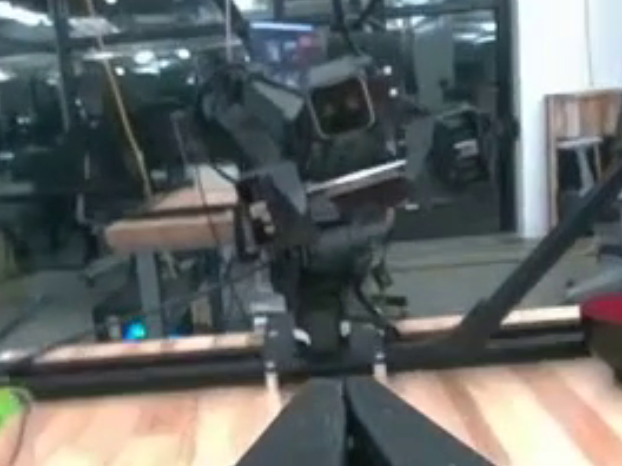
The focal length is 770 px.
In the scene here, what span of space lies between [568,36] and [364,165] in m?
4.974

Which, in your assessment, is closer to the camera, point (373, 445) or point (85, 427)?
point (373, 445)

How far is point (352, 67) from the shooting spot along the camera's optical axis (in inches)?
22.52

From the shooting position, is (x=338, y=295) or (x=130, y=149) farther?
(x=130, y=149)

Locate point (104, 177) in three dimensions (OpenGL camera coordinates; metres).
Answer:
(-1.315, 0.347, -4.835)

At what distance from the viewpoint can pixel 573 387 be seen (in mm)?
709

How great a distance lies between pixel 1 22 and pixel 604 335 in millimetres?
4744

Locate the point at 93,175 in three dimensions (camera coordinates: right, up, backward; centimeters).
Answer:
(-139.0, 36.2, -483.1)

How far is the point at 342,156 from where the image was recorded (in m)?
0.578

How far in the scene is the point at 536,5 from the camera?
200.10 inches

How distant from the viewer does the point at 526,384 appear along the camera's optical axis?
2.359 feet

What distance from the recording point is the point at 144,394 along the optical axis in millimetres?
777

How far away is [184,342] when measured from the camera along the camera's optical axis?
0.944 m

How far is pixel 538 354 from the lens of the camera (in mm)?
784

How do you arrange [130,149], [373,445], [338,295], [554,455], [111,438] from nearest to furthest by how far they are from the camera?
1. [373,445]
2. [554,455]
3. [111,438]
4. [338,295]
5. [130,149]

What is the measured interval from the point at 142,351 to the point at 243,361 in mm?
175

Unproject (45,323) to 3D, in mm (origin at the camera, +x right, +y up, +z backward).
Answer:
(-1545, -530, -4352)

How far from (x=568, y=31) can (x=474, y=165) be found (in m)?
4.974

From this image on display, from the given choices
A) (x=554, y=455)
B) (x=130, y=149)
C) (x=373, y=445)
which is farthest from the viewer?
(x=130, y=149)

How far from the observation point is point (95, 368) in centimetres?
82.3

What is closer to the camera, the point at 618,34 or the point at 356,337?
the point at 356,337

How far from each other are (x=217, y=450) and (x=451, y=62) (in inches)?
186.63

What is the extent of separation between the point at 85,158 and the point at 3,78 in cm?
69.4
